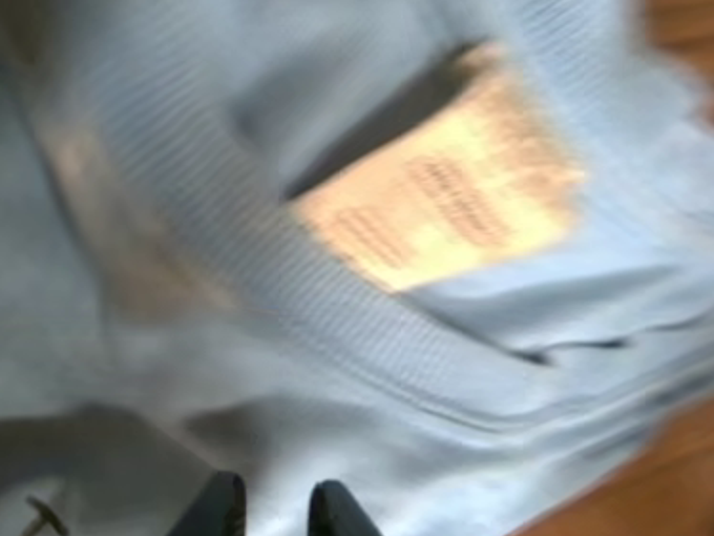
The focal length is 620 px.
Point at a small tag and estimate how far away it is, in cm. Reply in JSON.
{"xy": [451, 203], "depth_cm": 13.5}
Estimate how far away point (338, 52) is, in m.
0.114
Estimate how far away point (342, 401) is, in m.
0.162
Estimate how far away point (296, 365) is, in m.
0.150
